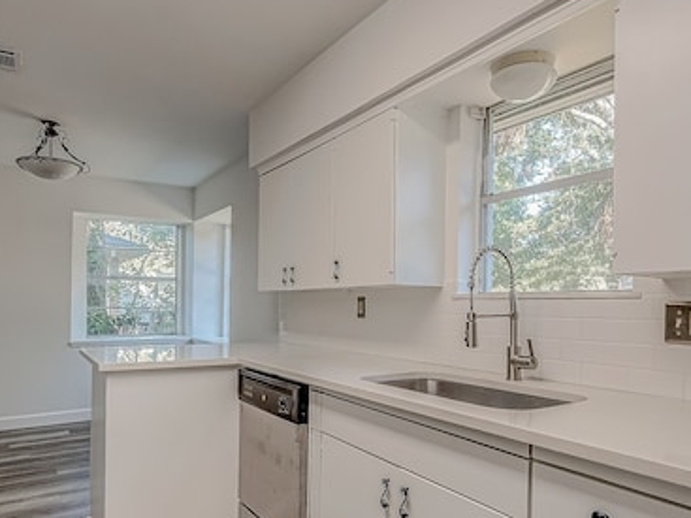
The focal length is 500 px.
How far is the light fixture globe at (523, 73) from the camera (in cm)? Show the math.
Opposite edges: (489, 76), (557, 76)
True size ~ 23.0 cm
Size in pixels = 557 - 489 = 68 px
Distance = focal length * true size / size in pixels = 500 * 23.0 / 68 = 169.1 cm
